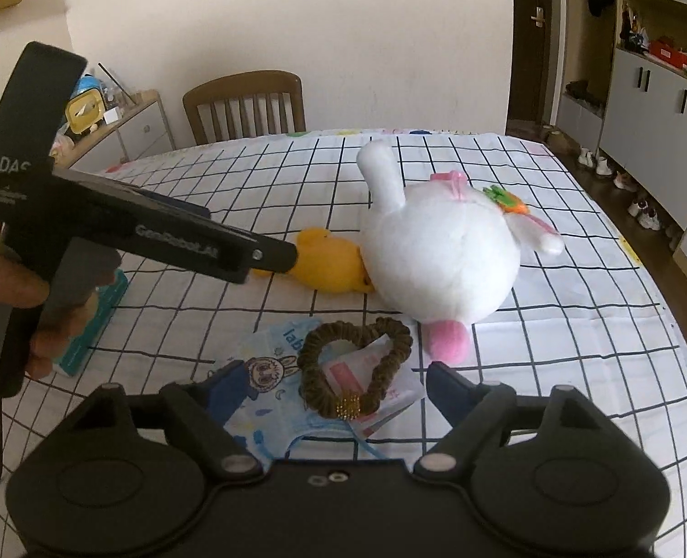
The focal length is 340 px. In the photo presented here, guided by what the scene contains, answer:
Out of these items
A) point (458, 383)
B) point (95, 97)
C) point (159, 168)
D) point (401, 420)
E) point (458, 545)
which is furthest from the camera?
point (95, 97)

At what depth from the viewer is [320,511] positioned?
0.146 feet

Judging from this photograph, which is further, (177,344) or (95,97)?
(95,97)

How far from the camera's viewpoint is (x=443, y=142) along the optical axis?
43.8cm

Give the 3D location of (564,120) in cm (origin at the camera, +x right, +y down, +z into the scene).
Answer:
(180.9, -130.8, 211.9)

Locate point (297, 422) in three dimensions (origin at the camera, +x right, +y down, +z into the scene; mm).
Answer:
(-26, 80, 177)

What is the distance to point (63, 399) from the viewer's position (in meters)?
0.19

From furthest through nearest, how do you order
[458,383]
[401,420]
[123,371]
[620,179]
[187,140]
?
[620,179] > [187,140] > [123,371] > [401,420] > [458,383]

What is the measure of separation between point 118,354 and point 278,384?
0.15 metres

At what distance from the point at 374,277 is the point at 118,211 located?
5.96 inches

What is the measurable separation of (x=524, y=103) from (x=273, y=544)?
3.12 m

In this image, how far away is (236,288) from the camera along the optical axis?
0.27 metres

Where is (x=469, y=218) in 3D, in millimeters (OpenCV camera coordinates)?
(69, -34, 175)

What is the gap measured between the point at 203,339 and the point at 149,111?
1.12 metres

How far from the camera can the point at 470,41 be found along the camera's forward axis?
87.7 centimetres

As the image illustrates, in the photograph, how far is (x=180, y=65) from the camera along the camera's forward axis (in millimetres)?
930

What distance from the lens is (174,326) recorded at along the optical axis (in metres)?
0.24

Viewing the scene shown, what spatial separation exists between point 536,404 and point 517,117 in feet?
10.01

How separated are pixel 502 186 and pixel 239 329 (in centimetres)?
31.3

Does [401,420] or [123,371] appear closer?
[401,420]

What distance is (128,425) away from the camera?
6.0 centimetres

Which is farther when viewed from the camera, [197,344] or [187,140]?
[187,140]

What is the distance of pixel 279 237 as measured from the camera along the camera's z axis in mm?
311
